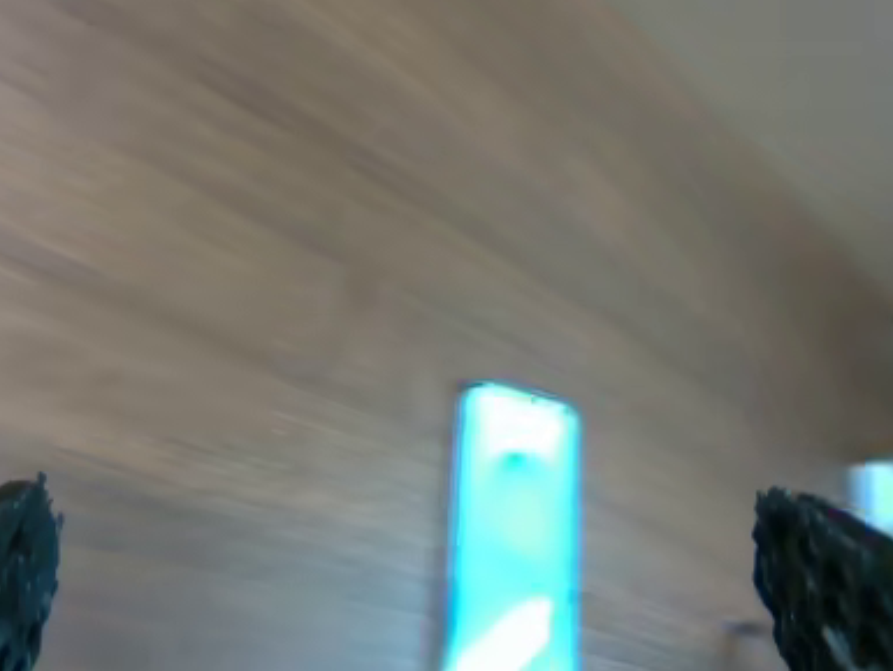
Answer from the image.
Question: how far sideways is the phone at (516, 491) from the tool tip
I need it in centimetres.
Answer: right by 4.1 cm

Question: How far off is the phone at (516, 491) from whoever took this picture, in centimetres?
Answer: approximately 32.5 cm

